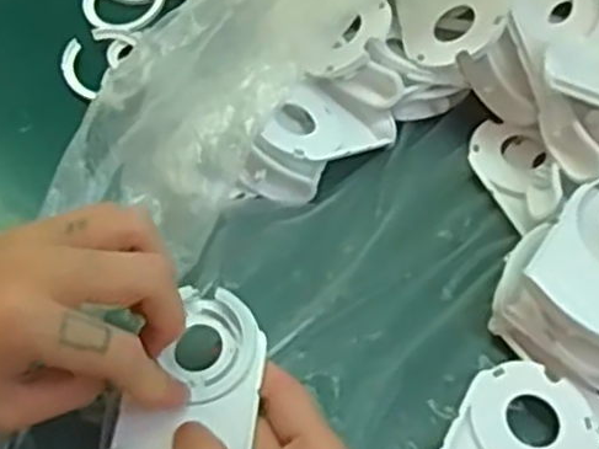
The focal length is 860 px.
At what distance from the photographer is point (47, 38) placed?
0.495 meters

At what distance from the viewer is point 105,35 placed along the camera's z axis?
494 millimetres

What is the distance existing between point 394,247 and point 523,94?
0.376 feet

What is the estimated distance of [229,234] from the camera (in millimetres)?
417

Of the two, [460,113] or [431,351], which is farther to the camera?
[460,113]

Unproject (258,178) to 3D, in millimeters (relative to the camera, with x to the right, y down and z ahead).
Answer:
(-21, -23, 436)

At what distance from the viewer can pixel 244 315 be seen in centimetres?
35.8

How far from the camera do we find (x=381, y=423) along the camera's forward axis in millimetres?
382

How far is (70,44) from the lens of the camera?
0.484m

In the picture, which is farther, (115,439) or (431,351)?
(431,351)

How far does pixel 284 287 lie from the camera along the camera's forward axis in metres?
0.413

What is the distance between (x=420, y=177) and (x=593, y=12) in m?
0.127

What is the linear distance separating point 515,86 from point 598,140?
0.183 feet

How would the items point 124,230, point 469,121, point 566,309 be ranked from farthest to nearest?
point 469,121
point 566,309
point 124,230

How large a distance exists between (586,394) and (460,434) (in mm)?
66

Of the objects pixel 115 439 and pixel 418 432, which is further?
pixel 418 432

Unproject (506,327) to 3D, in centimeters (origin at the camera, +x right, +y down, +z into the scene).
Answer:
(9.4, 4.8, 40.9)

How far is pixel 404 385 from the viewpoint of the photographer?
1.298 feet

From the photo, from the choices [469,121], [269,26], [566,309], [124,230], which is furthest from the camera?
[469,121]

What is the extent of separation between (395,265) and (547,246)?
0.071 m

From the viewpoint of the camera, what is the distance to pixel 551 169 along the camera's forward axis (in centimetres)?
44.1

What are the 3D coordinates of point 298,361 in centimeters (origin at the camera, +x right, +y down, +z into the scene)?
(-0.1, 6.3, 39.8)

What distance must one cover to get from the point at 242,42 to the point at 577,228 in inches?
7.03
